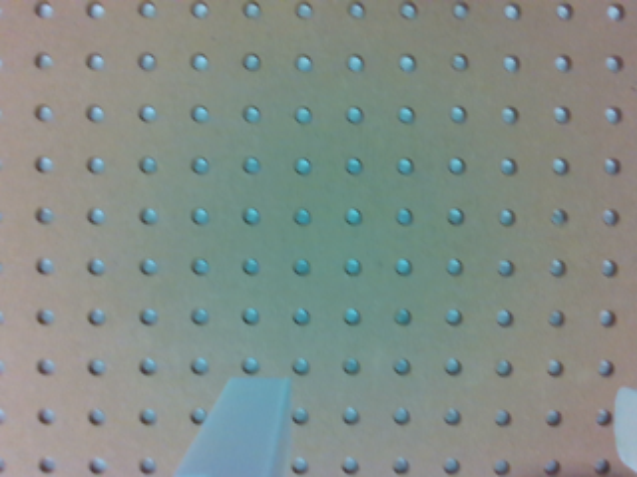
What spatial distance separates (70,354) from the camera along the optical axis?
30.6 cm

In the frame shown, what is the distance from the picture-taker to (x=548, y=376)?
1.008 feet

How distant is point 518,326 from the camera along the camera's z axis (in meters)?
0.306

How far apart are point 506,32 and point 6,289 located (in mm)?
276

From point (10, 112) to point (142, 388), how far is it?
15.1 cm

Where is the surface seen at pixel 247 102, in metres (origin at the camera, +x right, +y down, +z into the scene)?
(-0.036, -0.067, 0.301)

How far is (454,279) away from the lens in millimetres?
305

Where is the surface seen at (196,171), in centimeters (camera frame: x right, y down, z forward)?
(-6.2, -3.3, 30.3)

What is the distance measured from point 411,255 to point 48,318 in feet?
0.600

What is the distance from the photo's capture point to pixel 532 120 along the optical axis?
30.2cm

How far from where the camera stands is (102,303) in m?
0.305

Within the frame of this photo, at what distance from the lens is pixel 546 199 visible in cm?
30.3

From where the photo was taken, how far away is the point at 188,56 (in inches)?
11.82

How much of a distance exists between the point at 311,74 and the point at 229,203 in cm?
7.5

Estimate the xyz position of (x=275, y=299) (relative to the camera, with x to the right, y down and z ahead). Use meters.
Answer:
(-0.022, 0.031, 0.305)

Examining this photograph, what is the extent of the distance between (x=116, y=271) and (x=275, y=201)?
0.283 ft

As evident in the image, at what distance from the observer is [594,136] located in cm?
30.2

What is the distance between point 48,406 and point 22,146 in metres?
0.130
